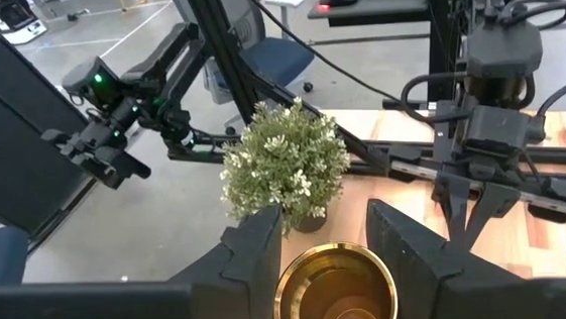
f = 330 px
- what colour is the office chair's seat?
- Blue
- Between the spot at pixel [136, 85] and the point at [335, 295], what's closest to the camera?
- the point at [335, 295]
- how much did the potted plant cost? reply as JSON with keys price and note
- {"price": null, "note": "can't tell the plant's price from a photo"}
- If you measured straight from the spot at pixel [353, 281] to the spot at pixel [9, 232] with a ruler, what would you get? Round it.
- 156 centimeters
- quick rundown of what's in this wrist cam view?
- A round, shiny gold container sits between dark gripper fingers at the bottom of the frame, with a bushy potted plant just beyond it. Black robot arms are on the left and right, mounted around black rails and a light wood tabletop. Behind that there's a grey floor and an office chair.
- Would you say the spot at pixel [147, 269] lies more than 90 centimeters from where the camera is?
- yep
